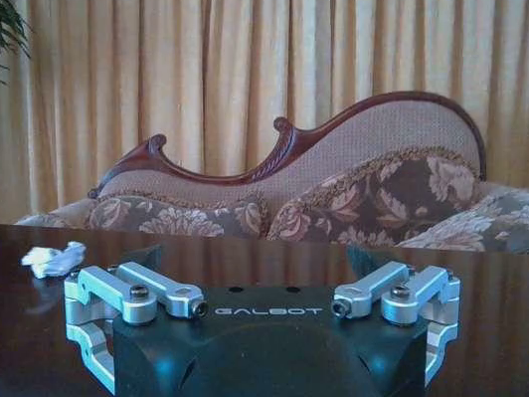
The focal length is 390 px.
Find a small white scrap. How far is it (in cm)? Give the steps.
Position in the image: (49, 262)
Opposite edges: (52, 249), (56, 276)
Span in the image = sqrt((56 - 52)^2 + (276 - 249)^2) = 27 px
Actual span: about 2.7 cm
Distance from the camera = focal length * actual span / span in the image = 390 * 2.7 / 27 = 39.0 cm
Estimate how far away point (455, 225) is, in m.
1.10
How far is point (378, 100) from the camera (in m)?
1.60
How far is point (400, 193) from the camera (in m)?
1.33
